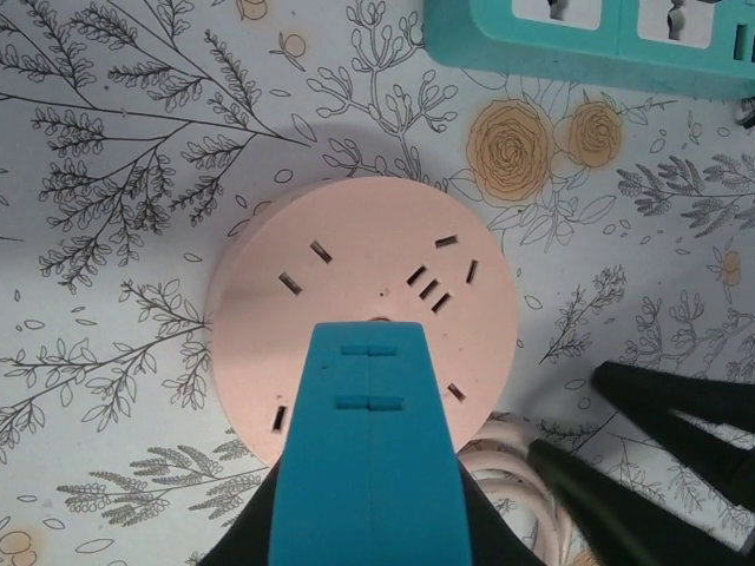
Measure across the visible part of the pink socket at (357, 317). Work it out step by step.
Real size ≈ 9.7 cm
Edge pixels: (214, 329), (515, 304)
Size in the image = √((515 - 214)² + (329 - 304)²) = 302 px
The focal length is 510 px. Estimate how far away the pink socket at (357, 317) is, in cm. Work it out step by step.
Distance = focal length · real size / size in the image = 510 · 9.7 / 302 = 16.4 cm
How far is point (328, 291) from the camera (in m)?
0.150
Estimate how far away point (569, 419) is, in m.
0.225
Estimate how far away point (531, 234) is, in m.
0.204
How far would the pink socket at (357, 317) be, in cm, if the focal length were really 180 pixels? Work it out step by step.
Distance = focal length · real size / size in the image = 180 · 9.7 / 302 = 5.8 cm
